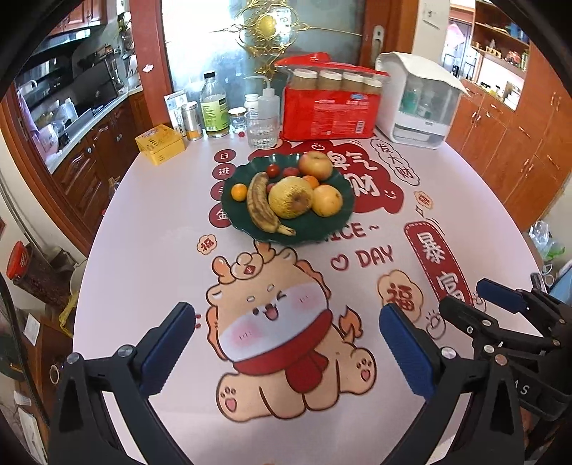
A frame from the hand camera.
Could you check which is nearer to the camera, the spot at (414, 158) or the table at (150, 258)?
the table at (150, 258)
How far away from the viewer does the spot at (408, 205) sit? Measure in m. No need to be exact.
0.42m
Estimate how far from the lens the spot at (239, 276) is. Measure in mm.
317mm
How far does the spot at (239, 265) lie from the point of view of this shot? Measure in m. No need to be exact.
0.33m
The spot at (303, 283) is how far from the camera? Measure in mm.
312mm
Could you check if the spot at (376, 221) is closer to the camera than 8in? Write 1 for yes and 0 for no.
0
